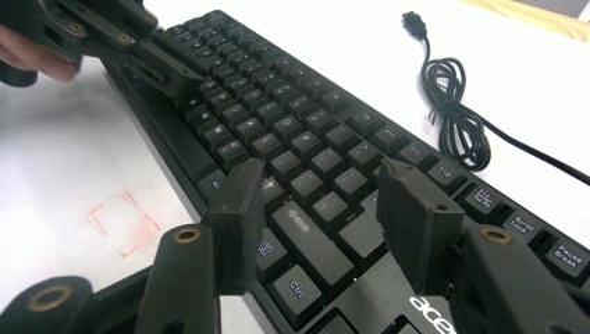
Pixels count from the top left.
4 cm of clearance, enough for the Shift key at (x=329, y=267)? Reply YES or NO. YES
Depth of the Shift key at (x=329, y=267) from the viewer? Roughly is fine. 13 cm
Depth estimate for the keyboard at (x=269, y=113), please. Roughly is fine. 20 cm
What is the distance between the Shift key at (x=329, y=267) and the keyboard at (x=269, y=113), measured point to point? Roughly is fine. 11 cm
